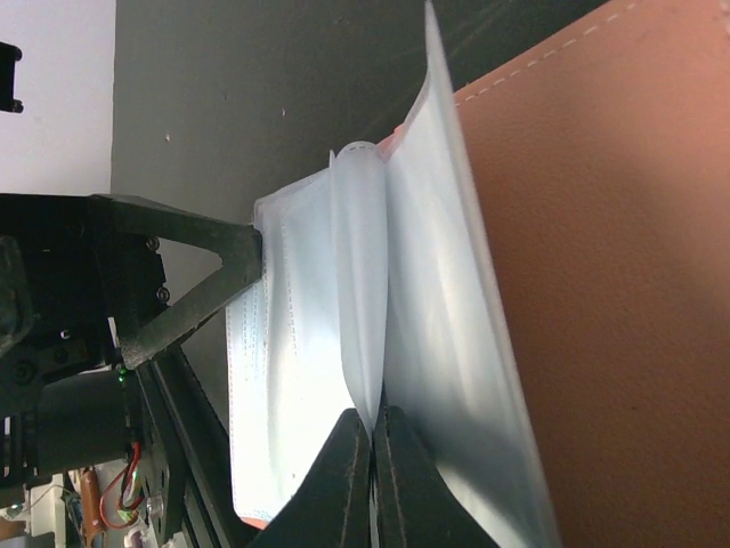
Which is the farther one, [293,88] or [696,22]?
[293,88]

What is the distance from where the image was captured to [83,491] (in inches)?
24.38

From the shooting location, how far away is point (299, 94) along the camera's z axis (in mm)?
137

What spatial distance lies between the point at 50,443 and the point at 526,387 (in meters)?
0.306

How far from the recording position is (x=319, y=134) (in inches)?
5.04

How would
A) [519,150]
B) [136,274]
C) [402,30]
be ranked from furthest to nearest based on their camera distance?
[136,274] > [402,30] > [519,150]

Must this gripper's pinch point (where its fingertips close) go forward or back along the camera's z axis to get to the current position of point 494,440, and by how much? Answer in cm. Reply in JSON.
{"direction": "back", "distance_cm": 1.9}

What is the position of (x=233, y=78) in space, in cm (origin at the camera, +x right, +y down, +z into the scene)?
(-5.2, -8.1, 18.2)

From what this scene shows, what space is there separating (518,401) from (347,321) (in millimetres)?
42

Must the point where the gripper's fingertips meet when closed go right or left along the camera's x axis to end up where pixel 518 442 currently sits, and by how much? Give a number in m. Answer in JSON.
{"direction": "right", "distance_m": 0.023}

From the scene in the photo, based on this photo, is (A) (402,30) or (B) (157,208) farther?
(B) (157,208)

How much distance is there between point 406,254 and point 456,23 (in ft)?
0.151

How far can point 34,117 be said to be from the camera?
0.476 metres

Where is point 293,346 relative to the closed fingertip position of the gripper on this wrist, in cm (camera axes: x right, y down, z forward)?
(-2.2, -1.3, 3.1)

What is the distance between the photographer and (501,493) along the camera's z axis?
0.076 m

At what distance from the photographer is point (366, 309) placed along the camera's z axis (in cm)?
9.8

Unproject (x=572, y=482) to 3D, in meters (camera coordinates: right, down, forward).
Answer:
(0.032, 0.032, 0.068)

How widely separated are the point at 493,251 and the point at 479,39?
0.039 metres

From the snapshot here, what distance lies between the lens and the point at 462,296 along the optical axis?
0.264 feet

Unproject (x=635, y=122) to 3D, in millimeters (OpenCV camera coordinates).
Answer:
(38, -21, 61)

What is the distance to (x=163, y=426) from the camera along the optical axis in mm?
260

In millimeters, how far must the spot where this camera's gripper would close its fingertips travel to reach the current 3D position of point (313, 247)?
49

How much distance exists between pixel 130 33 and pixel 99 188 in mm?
222

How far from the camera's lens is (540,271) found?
0.073 m

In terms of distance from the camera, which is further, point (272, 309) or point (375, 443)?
point (272, 309)

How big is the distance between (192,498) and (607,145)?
256 millimetres

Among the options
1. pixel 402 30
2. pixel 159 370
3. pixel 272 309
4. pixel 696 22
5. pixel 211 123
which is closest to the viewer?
pixel 696 22
